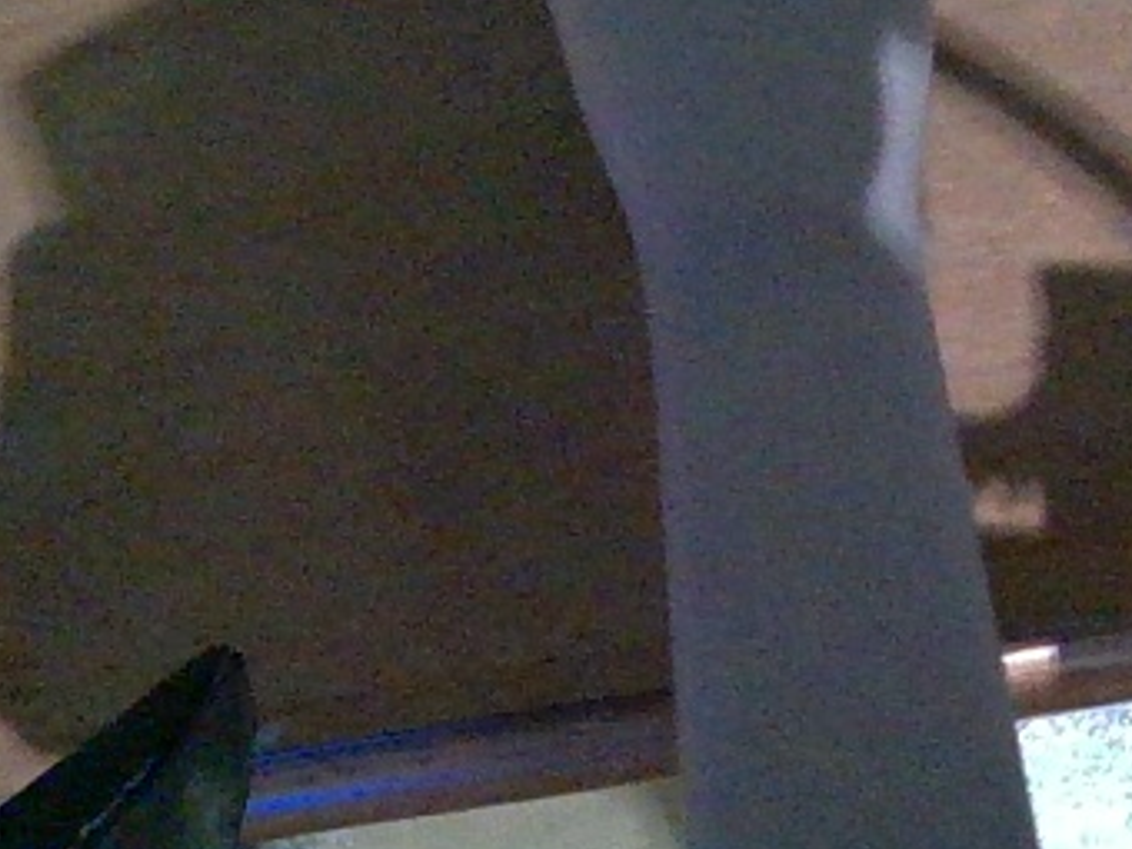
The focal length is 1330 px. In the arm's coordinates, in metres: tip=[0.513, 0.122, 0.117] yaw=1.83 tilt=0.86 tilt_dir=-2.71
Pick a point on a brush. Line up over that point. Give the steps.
Brush: pixel (774, 258)
Where the gripper would land: (775, 702)
Offset right in the picture ≈ 0.000 m
Offset up in the picture ≈ 0.036 m
Picture right, in the arm's axes = (cos(yaw), sin(yaw)) = (cos(1.83), sin(1.83)) = (-0.256, 0.967)
Picture up, in the arm's axes = (-sin(yaw), cos(yaw)) = (-0.967, -0.256)
Move = offset right × picture right + offset up × picture up = 0.000 × (-0.256, 0.967) + 0.036 × (-0.967, -0.256) = (-0.035, -0.009) m
New position = tip + move = (0.513, 0.122) + (-0.035, -0.009) = (0.478, 0.113) m
Distance to move = √((-0.035)² + (-0.009)²) = 0.036 m
Lined up before the move (within 0.02 m)? 0.036 ≥ 0.02, so no
